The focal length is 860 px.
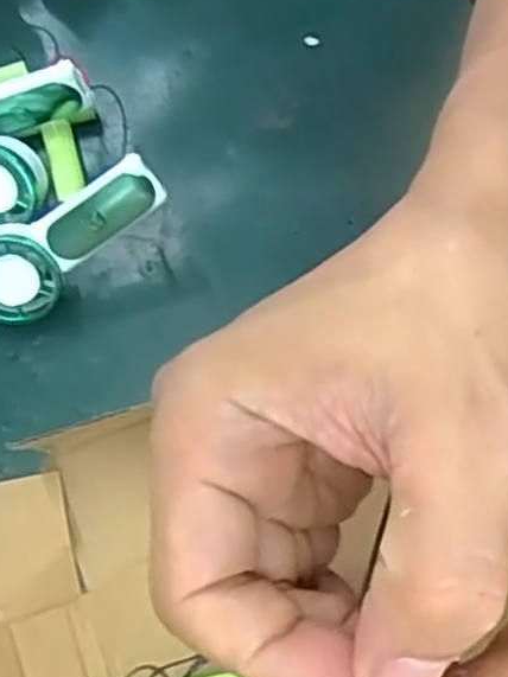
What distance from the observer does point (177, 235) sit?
1.332ft

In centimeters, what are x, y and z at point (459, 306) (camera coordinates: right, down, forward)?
(4.3, -0.7, 17.4)

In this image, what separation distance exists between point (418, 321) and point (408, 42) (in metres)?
0.30

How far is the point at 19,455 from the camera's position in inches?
14.57

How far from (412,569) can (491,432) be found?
0.03m

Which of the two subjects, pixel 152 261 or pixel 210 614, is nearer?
pixel 210 614

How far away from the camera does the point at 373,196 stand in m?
0.40

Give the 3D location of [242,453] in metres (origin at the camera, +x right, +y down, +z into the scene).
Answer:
(-0.002, 0.024, 0.176)

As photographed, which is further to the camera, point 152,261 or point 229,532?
point 152,261

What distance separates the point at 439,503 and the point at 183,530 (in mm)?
53

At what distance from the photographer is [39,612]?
333mm

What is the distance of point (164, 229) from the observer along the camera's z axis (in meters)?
0.41

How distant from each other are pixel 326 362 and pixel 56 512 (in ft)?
0.63

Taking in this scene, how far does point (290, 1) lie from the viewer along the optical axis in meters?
0.45

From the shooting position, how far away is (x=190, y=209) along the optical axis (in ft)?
1.35

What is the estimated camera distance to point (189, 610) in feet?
0.57

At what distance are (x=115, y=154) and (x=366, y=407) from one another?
296 millimetres

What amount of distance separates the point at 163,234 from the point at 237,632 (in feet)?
0.86

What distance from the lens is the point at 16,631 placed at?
329 millimetres

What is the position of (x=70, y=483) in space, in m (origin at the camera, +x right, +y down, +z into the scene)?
(-0.070, 0.056, 0.339)
